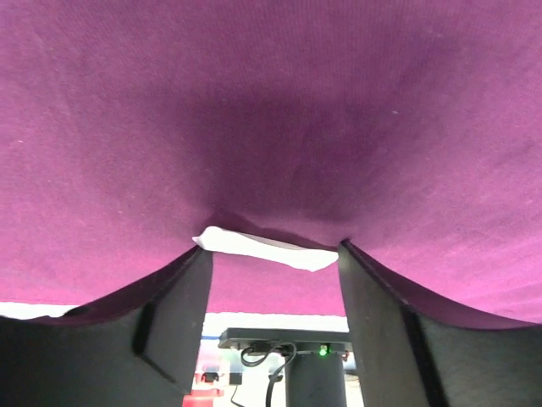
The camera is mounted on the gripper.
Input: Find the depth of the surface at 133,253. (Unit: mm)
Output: The camera is 148 mm from the surface at 133,253.
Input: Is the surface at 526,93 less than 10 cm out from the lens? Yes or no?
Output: Yes.
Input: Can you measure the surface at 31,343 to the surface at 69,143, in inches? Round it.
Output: Roughly 2 in.
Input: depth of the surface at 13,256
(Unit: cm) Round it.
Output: Looks like 15 cm.
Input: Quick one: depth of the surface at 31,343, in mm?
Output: That's 43 mm.
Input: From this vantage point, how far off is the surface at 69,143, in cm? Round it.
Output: Approximately 9 cm.
